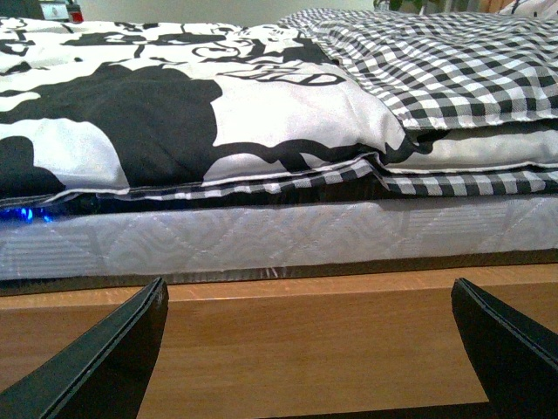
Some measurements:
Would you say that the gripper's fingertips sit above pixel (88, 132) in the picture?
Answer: no
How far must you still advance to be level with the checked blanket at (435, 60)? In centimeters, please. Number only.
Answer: 27.8
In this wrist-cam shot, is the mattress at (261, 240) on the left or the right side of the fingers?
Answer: left
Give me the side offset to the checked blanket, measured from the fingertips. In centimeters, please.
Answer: right: 13.9
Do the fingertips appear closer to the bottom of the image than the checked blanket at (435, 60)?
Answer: yes
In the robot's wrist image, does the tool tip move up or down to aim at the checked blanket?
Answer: up
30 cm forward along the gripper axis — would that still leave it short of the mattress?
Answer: no
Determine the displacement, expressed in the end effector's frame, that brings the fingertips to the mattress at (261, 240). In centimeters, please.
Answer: left: 2.1; down: 8.1; forward: 14.4
